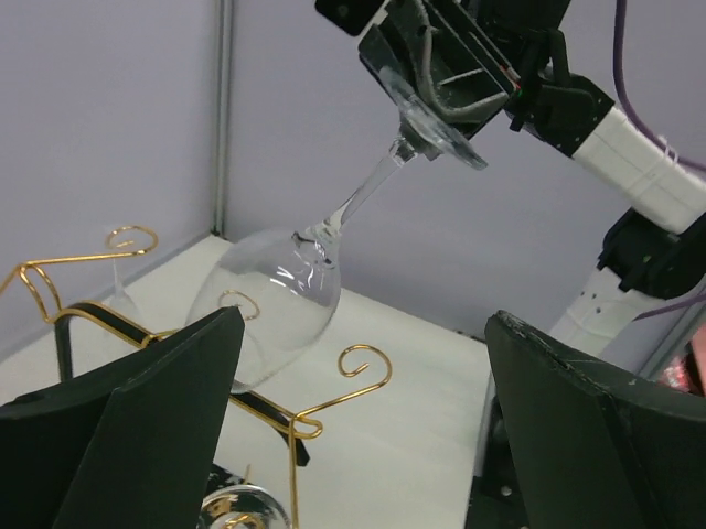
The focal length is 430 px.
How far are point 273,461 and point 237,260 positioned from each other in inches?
17.85

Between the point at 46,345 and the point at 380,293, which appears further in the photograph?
the point at 380,293

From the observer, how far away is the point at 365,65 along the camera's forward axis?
303mm

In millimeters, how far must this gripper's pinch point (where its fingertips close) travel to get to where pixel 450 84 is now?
170

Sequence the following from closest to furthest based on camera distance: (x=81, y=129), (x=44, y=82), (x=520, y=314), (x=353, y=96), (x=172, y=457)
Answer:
(x=172, y=457), (x=44, y=82), (x=81, y=129), (x=353, y=96), (x=520, y=314)

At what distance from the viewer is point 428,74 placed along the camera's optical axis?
9.11 inches

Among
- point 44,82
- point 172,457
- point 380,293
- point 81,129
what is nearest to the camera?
point 172,457

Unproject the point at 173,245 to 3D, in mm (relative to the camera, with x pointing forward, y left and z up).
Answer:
(977, 420, 45)

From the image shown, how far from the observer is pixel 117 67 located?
68.6cm

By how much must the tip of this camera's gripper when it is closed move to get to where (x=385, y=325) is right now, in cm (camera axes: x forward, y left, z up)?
(74.1, -5.4, -10.6)

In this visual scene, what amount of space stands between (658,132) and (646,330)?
0.366 metres

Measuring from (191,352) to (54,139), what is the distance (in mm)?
695

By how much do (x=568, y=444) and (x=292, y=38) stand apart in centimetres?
90.6

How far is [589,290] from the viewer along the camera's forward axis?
0.529m

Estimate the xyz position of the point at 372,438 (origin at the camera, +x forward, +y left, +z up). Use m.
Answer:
(0.656, -0.021, -0.264)

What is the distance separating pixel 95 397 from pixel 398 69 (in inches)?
9.74

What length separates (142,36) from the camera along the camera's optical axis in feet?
2.331

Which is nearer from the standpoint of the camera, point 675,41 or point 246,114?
point 675,41

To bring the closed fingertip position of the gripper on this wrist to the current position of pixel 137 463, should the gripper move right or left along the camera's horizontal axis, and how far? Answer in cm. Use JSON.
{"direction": "left", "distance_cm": 4.4}

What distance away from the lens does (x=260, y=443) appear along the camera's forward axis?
611 millimetres

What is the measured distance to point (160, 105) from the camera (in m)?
0.797

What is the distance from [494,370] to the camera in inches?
5.52

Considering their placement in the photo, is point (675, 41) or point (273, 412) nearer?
point (273, 412)

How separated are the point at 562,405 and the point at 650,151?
0.394 meters

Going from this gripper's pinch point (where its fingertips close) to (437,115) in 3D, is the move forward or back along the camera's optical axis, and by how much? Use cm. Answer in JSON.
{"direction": "forward", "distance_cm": 6.6}

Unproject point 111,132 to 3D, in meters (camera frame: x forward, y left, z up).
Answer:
(0.719, 0.416, 0.223)

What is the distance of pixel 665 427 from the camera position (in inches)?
2.37
